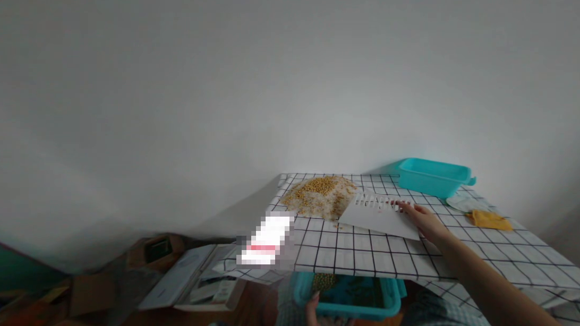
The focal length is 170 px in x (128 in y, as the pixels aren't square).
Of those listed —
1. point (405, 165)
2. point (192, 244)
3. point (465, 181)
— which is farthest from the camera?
point (192, 244)

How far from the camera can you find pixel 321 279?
38.2cm

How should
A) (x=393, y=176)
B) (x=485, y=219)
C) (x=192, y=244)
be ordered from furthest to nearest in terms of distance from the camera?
(x=192, y=244) → (x=393, y=176) → (x=485, y=219)

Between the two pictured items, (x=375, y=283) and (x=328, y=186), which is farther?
(x=328, y=186)

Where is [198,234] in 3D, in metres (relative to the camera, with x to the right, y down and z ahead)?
(-0.540, 0.582, 1.140)

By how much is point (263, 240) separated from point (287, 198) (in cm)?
16.0

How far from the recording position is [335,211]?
0.44 meters

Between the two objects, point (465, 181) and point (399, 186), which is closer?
point (465, 181)

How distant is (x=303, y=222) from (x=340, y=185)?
203 mm

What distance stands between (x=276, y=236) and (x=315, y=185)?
0.754 feet

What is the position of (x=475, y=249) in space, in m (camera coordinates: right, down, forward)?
(0.382, 0.241, 0.259)

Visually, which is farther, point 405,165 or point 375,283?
point 405,165

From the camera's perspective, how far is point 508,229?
280 mm

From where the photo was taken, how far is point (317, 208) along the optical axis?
1.508 feet

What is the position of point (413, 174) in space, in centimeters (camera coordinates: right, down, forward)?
(38.4, 4.7, 45.4)

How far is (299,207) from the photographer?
0.48m

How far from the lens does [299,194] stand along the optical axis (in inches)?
20.34

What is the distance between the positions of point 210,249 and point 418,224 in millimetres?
1162

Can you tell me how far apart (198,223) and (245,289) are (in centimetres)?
54.8

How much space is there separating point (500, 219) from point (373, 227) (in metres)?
0.32

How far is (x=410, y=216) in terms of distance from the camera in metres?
0.31

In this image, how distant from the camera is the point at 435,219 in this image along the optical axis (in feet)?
0.91

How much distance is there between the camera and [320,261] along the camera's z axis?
12.22 inches
